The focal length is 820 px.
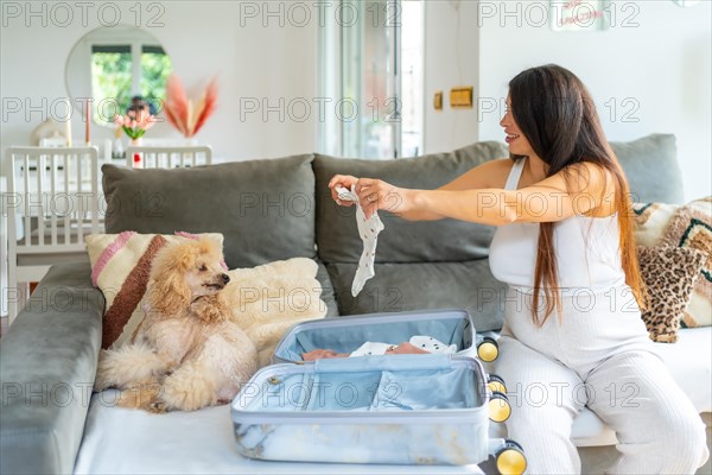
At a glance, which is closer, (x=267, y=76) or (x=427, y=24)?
(x=427, y=24)

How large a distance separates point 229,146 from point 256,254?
4.07m

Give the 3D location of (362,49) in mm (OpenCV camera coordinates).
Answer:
(38, -1082, 4730)

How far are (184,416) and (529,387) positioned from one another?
2.49 ft

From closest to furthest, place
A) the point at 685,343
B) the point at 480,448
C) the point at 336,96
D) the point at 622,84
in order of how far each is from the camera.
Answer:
the point at 480,448 < the point at 685,343 < the point at 622,84 < the point at 336,96

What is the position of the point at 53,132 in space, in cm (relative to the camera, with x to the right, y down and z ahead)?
(-216, -75, 587)

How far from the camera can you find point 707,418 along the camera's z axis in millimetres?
2145

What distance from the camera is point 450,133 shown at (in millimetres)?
3502

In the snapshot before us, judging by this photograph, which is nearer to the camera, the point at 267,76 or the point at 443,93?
the point at 443,93

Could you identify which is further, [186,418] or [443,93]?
[443,93]

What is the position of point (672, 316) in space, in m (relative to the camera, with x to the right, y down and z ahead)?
(0.87, 0.22, 2.26)

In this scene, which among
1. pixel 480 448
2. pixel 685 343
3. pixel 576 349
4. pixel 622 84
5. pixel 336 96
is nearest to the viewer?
pixel 480 448

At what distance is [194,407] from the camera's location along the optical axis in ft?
5.87

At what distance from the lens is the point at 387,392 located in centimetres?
172

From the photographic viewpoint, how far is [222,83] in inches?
245

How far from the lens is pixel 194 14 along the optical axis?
20.2ft

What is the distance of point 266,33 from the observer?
246 inches

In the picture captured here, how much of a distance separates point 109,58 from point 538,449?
17.4 ft

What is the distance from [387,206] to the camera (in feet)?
5.56

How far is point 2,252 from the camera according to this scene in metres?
3.97

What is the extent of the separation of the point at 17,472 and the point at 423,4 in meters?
2.95

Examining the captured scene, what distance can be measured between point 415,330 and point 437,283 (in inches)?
13.0

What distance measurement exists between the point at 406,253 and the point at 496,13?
1.16 m
